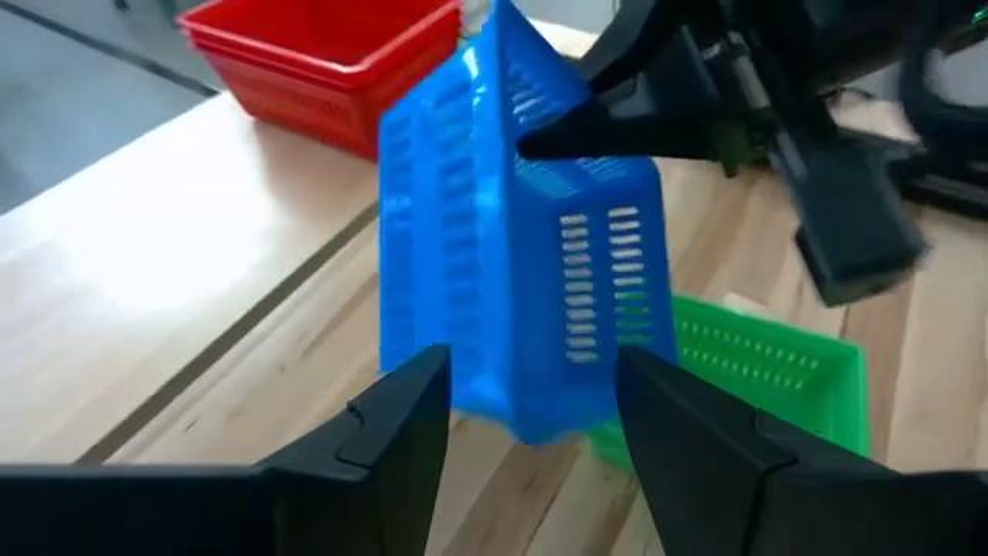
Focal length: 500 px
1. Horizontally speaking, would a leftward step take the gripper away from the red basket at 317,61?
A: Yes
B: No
B
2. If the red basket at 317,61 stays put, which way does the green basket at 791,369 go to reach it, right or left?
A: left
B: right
A
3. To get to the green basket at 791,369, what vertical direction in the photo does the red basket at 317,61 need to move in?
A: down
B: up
A
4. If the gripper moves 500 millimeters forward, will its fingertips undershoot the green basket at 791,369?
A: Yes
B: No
B
